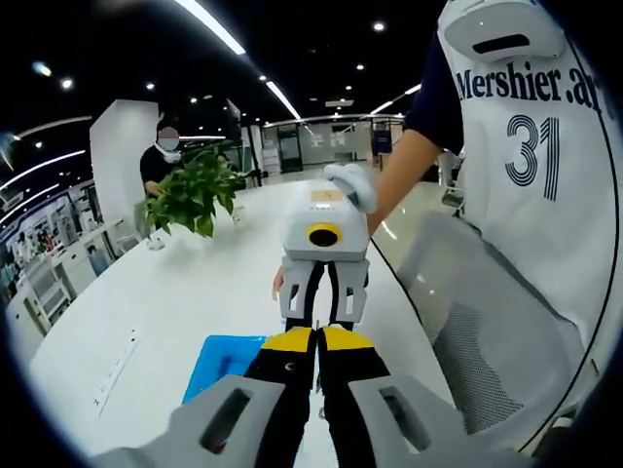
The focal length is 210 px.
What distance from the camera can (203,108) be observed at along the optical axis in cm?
327.6

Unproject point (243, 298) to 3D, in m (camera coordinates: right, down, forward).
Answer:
(-0.152, 0.139, 0.421)

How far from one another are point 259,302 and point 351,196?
32.4 centimetres

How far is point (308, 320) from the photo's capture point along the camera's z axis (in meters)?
0.181

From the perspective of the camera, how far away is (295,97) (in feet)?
13.580

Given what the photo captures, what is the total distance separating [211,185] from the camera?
0.587 meters

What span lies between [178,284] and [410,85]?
17.383 feet

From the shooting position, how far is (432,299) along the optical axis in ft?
1.101

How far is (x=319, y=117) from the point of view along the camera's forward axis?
500.7 centimetres

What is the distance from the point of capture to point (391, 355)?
25.5 cm

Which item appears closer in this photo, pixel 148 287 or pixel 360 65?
pixel 148 287

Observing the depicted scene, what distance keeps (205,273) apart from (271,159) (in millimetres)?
5354

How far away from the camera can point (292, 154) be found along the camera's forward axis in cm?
533.2

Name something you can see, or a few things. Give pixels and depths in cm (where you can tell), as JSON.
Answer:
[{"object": "white table", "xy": [176, 312], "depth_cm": 37.5}, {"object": "numbered jersey", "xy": [530, 167]}, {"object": "blue container", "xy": [222, 367], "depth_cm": 25.3}]

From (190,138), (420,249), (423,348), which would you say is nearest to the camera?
(423,348)

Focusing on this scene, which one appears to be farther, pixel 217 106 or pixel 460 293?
pixel 217 106

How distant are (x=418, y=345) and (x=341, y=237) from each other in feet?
0.786

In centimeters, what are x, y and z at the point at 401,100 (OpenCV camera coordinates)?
(240.1, -363.6, 426.5)
